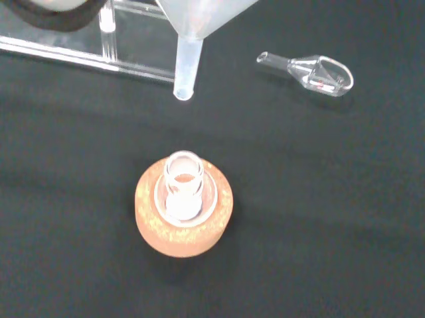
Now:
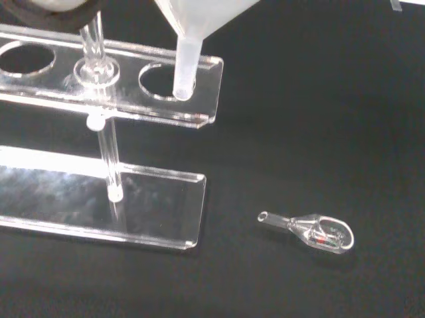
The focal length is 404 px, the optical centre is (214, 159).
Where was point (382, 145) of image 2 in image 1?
[388, 8]
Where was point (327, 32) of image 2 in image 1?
out of view
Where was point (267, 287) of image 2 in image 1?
[262, 120]
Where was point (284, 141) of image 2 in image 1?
out of view
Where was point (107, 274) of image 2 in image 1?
[99, 95]
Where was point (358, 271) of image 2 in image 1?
[354, 114]
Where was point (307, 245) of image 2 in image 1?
[305, 88]
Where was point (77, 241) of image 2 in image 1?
[67, 64]
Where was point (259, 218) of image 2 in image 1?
[258, 59]
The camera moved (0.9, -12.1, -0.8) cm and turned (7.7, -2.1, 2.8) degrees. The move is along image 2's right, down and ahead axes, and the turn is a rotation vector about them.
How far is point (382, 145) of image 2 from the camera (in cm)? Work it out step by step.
Same point in image 1: (388, 8)
Lens distortion: small
Corrected for the turn = (388, 8) rotated by (-7.7, 2.1, -2.8) degrees = (392, 57)
Parallax in y = 57 − 145 = -88 px
Pixels from centre = 57 − 159 = -102 px
Depth = (focal length × move down − pixels from centre × move ahead) / parallax = (404 × (-12.1) − (-102) × (-0.8)) / (-88) = (-4888.4 − 81.6) / (-88) = -4970 / (-88) = 56.5 cm
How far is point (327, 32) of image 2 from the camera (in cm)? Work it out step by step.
Same point in image 1: out of view, so can't triangulate
Depth ≈ 73.6 cm
